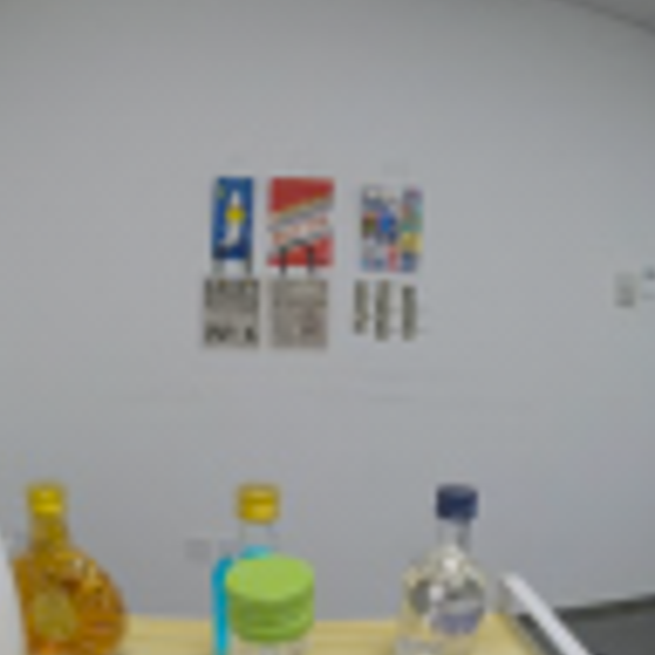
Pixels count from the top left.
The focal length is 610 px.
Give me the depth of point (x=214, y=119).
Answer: 1.89 meters
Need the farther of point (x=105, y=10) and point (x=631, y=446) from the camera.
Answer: point (x=631, y=446)
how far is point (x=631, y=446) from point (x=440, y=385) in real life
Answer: 0.89 meters
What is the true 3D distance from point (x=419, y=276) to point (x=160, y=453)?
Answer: 1.05 meters
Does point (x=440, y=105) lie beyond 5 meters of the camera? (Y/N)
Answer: N
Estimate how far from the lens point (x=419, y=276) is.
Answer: 2.00 meters
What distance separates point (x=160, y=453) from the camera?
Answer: 1.90 meters
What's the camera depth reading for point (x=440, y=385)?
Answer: 2.02 meters
